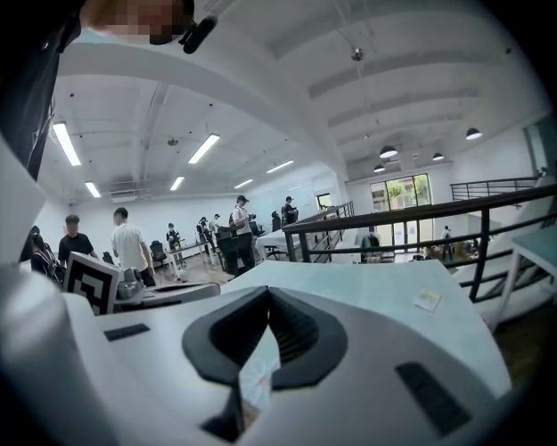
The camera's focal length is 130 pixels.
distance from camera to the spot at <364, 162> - 194.6 in
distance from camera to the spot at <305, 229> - 41.6 in
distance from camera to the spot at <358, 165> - 200.7 in
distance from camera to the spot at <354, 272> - 26.3 in
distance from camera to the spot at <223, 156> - 159.1 in
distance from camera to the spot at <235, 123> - 106.7 in
